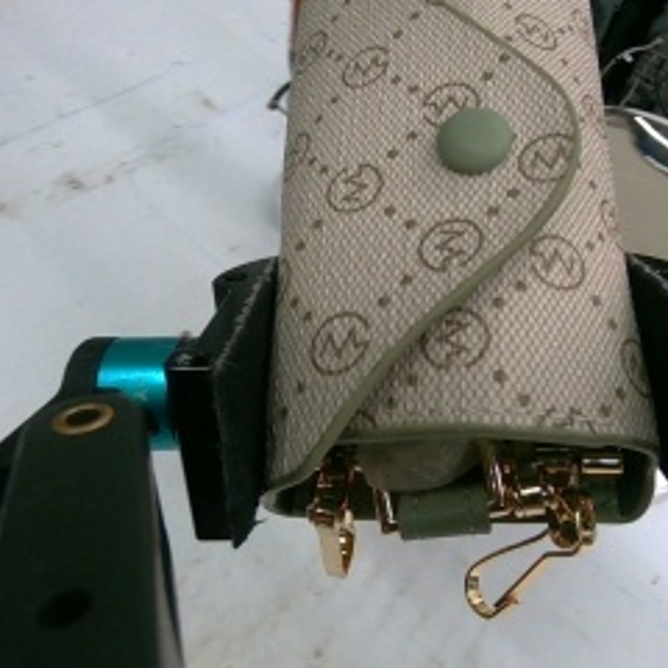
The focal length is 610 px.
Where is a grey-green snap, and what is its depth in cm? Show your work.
Pixel: (474, 140)
Edges: (435, 140), (513, 140)
Size in pixels = 513 − 435 = 78 px
Real size ≈ 1.2 cm
Distance = focal length × real size / size in pixels = 610 × 1.2 / 78 = 9.4 cm
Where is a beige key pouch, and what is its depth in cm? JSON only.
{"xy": [455, 251], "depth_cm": 8.9}
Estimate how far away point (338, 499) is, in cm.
9.2
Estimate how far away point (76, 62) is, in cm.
38.0
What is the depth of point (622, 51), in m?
1.390
